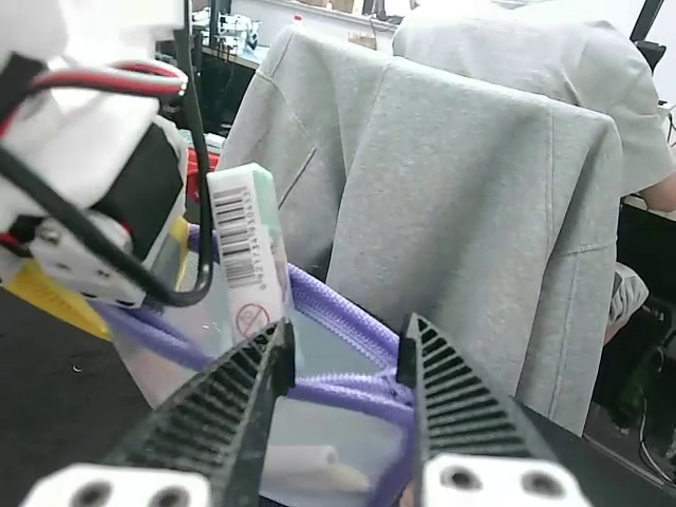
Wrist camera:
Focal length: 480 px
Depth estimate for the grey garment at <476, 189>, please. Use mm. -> Depth: 534 millimeters.
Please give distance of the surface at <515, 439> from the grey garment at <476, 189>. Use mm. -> About 477 millimeters, straight-line.
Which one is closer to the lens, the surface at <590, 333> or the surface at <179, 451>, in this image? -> The surface at <179, 451> is nearer the lens.
